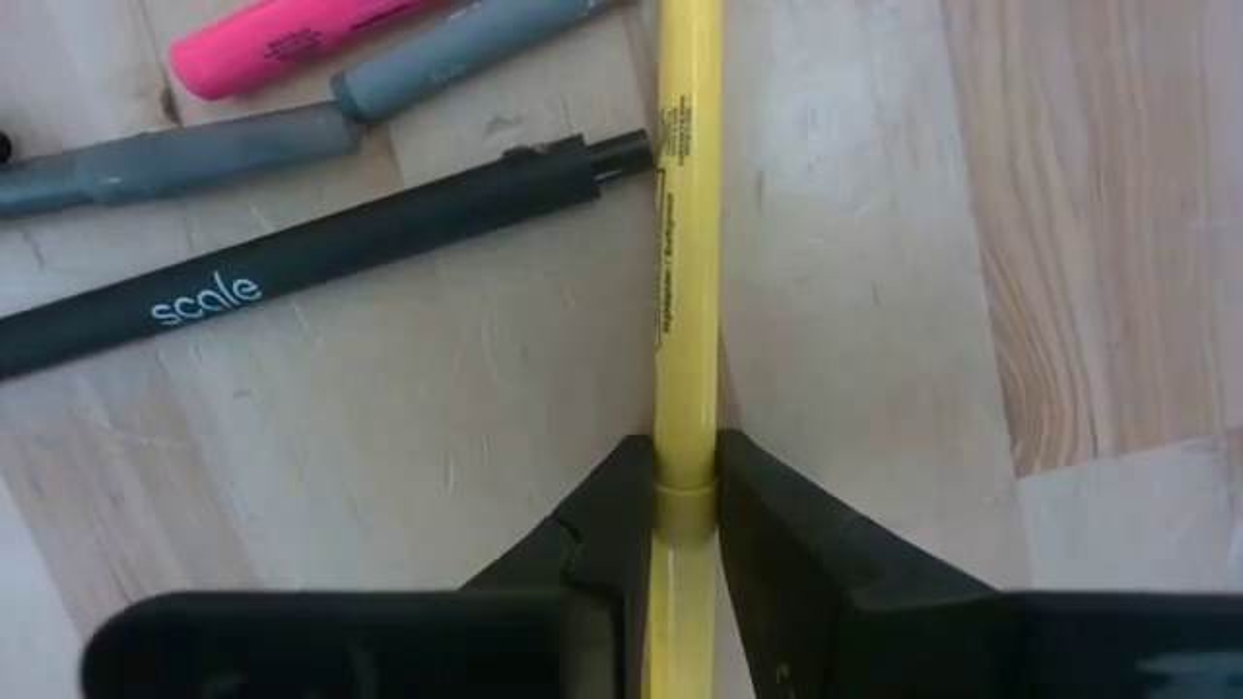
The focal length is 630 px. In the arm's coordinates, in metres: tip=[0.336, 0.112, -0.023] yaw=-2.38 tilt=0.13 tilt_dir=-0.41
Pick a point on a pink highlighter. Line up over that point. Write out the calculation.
Pink highlighter: pixel (292, 35)
Going straight down, the gripper lands at: (683, 461)
Offset right in the picture: about -0.055 m
Offset up in the picture: about 0.064 m
Picture right, in the arm's axes = (cos(yaw), sin(yaw)) = (cos(-2.38), sin(-2.38)) = (-0.724, -0.690)
Picture up, in the arm's axes = (-sin(yaw), cos(yaw)) = (0.690, -0.724)
Move = offset right * picture right + offset up * picture up = -0.055 * (-0.724, -0.690) + 0.064 * (0.690, -0.724) = (0.084, -0.008) m
New position = tip + move = (0.336, 0.112) + (0.084, -0.008) = (0.420, 0.104) m
Distance to move = sqrt(0.084^2 + (-0.008)^2) = 0.084 m
Lined up before moving (within 0.02 m)? 0.084 >= 0.02, so no
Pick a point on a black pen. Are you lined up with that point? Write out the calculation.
Black pen: pixel (292, 263)
Going straight down, the gripper lands at: (683, 461)
Offset right in the picture: about -0.057 m
Offset up in the picture: about 0.035 m
Picture right, in the arm's axes = (cos(yaw), sin(yaw)) = (cos(-2.38), sin(-2.38)) = (-0.724, -0.690)
Picture up, in the arm's axes = (-sin(yaw), cos(yaw)) = (0.690, -0.724)
Move = offset right * picture right + offset up * picture up = -0.057 * (-0.724, -0.690) + 0.035 * (0.690, -0.724) = (0.065, 0.014) m
New position = tip + move = (0.336, 0.112) + (0.065, 0.014) = (0.401, 0.126) m
Distance to move = sqrt(0.065^2 + 0.014^2) = 0.066 m
Lined up (within 0.02 m)? 0.066 >= 0.02, so no
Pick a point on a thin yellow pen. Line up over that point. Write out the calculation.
Thin yellow pen: pixel (684, 232)
Going straight down, the gripper lands at: (683, 461)
Offset right in the picture: about -0.002 m
Offset up in the picture: about 0.040 m
Picture right, in the arm's axes = (cos(yaw), sin(yaw)) = (cos(-2.38), sin(-2.38)) = (-0.724, -0.690)
Picture up, in the arm's axes = (-sin(yaw), cos(yaw)) = (0.690, -0.724)
Move = offset right * picture right + offset up * picture up = -0.002 * (-0.724, -0.690) + 0.040 * (0.690, -0.724) = (0.029, -0.028) m
New position = tip + move = (0.336, 0.112) + (0.029, -0.028) = (0.365, 0.084) m
Distance to move = sqrt(0.029^2 + (-0.028)^2) = 0.040 m
Lined up before moving (within 0.02 m)? 0.040 >= 0.02, so no
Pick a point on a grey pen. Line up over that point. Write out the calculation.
Grey pen: pixel (235, 133)
Going straight down, the gripper lands at: (683, 461)
Offset right in the picture: about -0.064 m
Offset up in the picture: about 0.053 m
Picture right, in the arm's axes = (cos(yaw), sin(yaw)) = (cos(-2.38), sin(-2.38)) = (-0.724, -0.690)
Picture up, in the arm's axes = (-sin(yaw), cos(yaw)) = (0.690, -0.724)
Move = offset right * picture right + offset up * picture up = -0.064 * (-0.724, -0.690) + 0.053 * (0.690, -0.724) = (0.083, 0.006) m
New position = tip + move = (0.336, 0.112) + (0.083, 0.006) = (0.419, 0.118) m
Distance to move = sqrt(0.083^2 + 0.006^2) = 0.083 m
Lined up before moving (within 0.02 m)? 0.083 >= 0.02, so no
